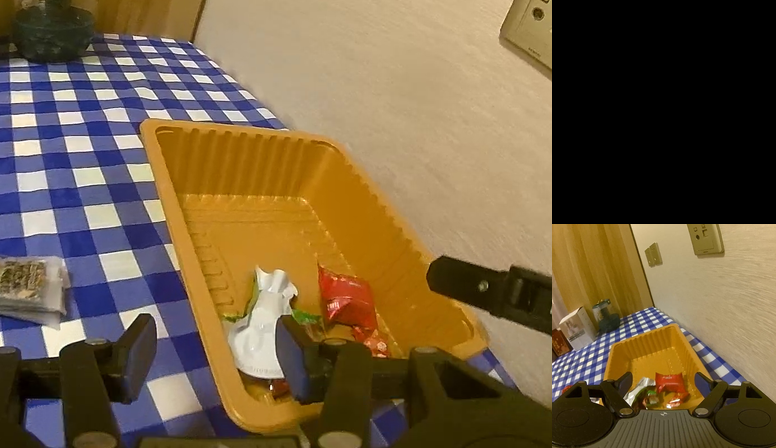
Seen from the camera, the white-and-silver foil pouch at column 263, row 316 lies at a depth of 27.8 centimeters.
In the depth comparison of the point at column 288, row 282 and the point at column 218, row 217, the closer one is the point at column 288, row 282.
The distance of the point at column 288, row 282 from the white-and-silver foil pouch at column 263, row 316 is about 4.9 centimeters.
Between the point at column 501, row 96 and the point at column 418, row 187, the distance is 13.6 centimeters.
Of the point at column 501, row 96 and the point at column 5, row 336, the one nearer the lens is the point at column 5, row 336.
